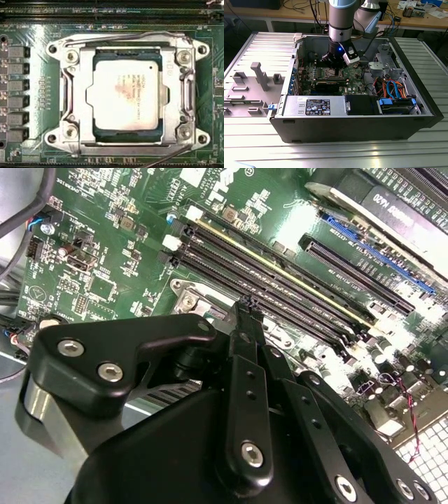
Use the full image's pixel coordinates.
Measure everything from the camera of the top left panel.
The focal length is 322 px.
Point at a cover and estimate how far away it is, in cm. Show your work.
Position in the image: (184, 96)
Edge pixels: (60, 93), (195, 93)
Apparent size = 195 - 60 = 135 px
Physical size ~ 8.3 cm
Distance from the camera = focal length * physical size / apparent size = 322 * 8.3 / 135 = 19.8 cm
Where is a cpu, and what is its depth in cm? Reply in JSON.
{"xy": [126, 96], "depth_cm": 19.4}
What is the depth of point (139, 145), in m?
0.196
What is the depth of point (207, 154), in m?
0.201
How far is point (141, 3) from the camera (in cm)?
20.2
